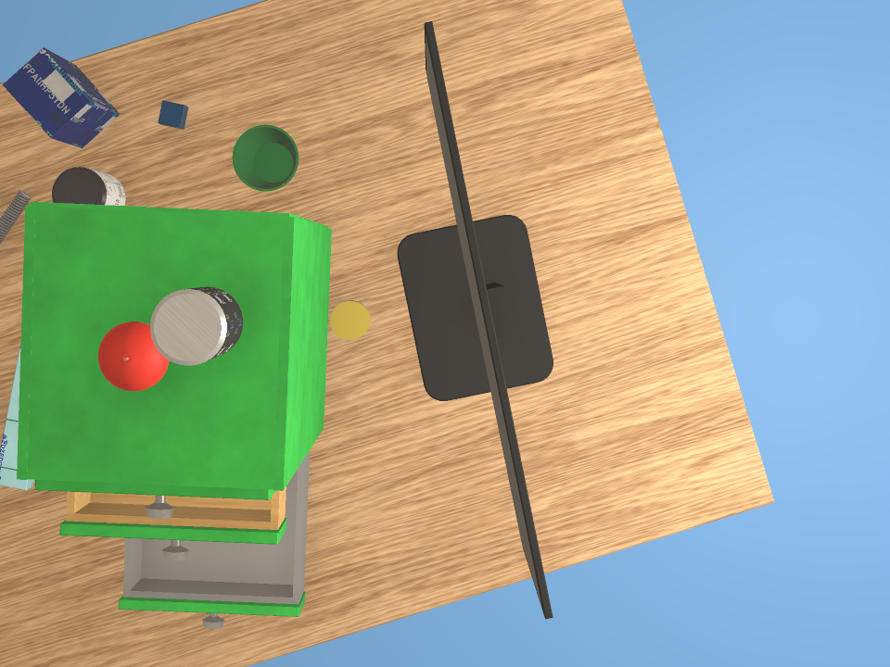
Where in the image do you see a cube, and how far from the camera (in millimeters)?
(172, 115), 1921 millimeters

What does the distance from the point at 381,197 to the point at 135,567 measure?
56.4 cm

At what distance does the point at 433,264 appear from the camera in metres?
1.952

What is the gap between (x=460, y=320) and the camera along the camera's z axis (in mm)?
1956

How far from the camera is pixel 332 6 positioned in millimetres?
1946

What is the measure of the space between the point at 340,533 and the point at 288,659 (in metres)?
0.908

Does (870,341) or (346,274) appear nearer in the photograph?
(346,274)

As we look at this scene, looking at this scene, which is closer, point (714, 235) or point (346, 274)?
point (346, 274)

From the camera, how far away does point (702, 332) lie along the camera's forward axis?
1.970 metres

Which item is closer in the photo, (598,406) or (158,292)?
(158,292)

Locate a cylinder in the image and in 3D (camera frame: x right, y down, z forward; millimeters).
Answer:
(349, 320), at (-120, -17, 1927)

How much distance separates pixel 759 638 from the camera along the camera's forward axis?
110.70 inches

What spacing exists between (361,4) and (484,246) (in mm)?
348

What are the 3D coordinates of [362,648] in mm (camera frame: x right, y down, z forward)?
(-153, 581, 2806)

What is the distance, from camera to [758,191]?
2773mm

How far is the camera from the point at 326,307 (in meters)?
1.928

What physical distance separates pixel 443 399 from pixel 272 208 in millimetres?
330

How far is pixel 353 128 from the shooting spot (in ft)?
6.408

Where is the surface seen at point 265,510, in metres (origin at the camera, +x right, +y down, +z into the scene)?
(-0.193, 0.191, 1.639)
